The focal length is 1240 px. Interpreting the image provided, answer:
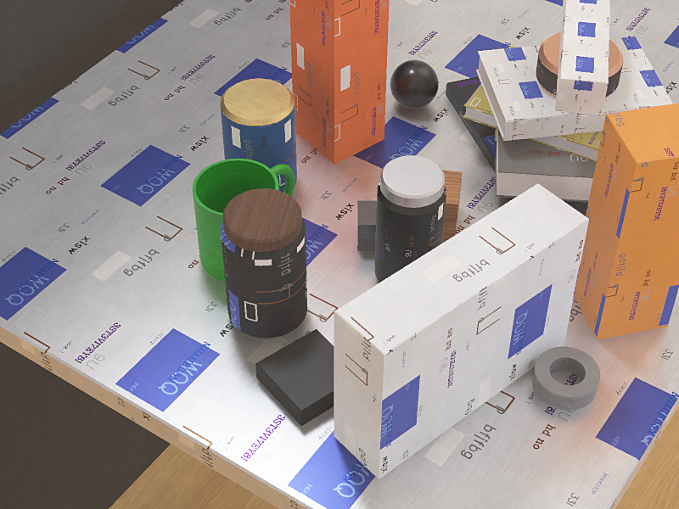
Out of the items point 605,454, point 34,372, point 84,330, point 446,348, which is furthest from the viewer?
point 34,372

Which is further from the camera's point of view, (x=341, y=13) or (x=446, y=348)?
(x=341, y=13)

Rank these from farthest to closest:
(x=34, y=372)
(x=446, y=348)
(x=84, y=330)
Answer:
(x=34, y=372)
(x=84, y=330)
(x=446, y=348)

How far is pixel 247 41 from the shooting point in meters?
1.48

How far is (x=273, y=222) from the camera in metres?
1.07

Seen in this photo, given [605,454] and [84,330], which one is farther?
[84,330]

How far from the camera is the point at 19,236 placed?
1.25 metres

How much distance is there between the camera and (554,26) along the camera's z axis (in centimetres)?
150.4

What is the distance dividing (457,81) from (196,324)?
44.4 centimetres

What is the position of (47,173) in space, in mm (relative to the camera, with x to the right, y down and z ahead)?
(-309, -86, 1312)

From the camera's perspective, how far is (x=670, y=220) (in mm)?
1054

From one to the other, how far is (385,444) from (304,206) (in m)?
0.34

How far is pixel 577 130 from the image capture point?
1254mm

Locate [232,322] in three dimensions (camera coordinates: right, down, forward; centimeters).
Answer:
(-9.9, 6.4, 115.3)

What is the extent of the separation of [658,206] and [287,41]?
59.3 cm

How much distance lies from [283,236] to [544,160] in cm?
32.6

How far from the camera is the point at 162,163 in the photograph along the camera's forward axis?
132.4cm

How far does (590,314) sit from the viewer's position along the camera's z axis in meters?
1.15

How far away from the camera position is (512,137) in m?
1.25

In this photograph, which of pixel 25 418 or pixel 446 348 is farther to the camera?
pixel 25 418

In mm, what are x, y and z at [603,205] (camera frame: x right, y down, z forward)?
(230, -43, 1079)

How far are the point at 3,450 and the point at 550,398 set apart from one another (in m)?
0.90

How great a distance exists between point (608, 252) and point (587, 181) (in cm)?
17.2
